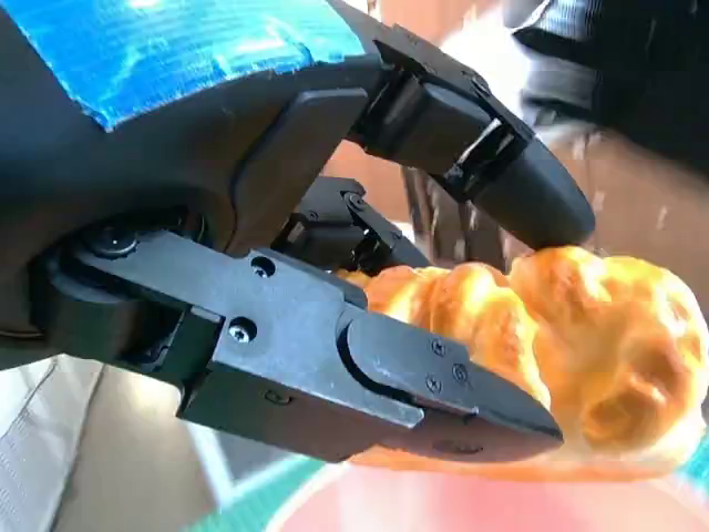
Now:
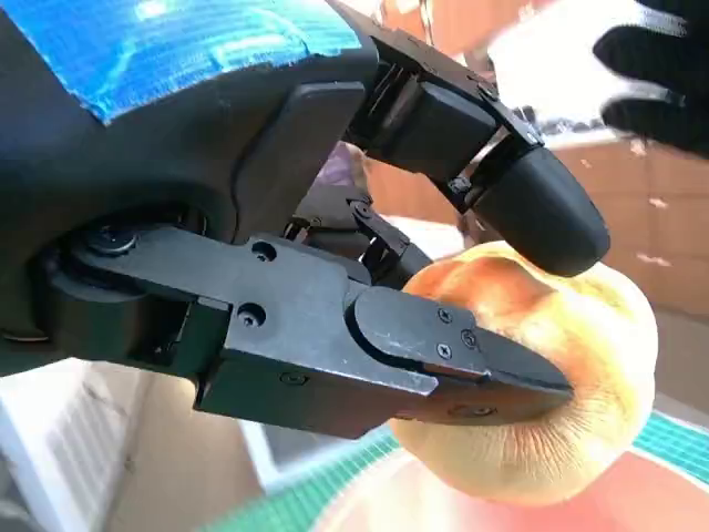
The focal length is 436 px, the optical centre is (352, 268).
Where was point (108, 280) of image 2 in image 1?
on the gripper
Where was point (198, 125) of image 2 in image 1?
on the gripper
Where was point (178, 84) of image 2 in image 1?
moved
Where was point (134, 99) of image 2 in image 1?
moved
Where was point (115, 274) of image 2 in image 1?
on the gripper
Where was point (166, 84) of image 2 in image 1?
moved
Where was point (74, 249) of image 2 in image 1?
on the gripper
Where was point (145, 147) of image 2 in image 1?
on the gripper
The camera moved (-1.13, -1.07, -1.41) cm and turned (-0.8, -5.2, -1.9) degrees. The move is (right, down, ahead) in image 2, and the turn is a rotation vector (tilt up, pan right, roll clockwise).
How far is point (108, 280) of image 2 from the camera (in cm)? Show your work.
Match in image 1: it moves with the camera, so can't triangulate
Depth: about 5.8 cm
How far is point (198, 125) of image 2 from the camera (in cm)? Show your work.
Match in image 1: it moves with the camera, so can't triangulate
Depth: about 5.8 cm
